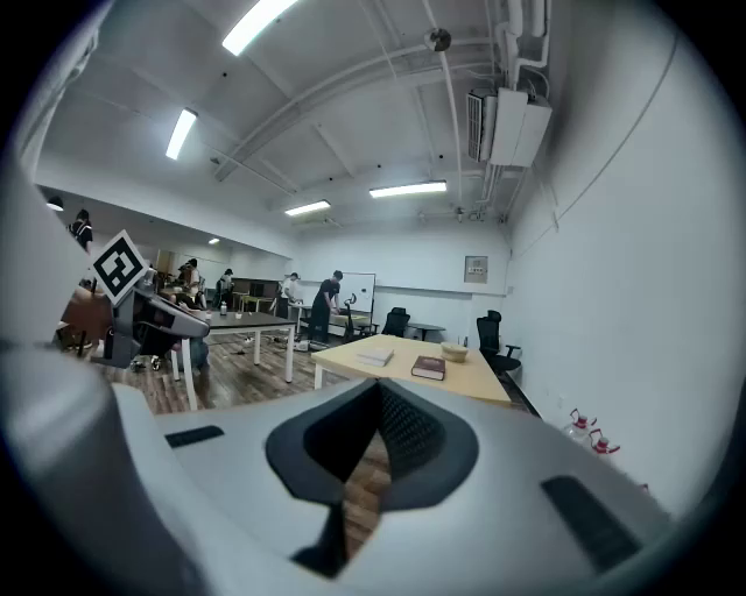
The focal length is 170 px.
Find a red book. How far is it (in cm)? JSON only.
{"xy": [428, 368], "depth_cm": 78.9}
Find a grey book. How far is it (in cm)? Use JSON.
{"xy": [377, 356], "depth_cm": 90.7}
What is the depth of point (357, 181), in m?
2.97
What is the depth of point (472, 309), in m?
3.22
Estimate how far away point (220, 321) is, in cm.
121.4
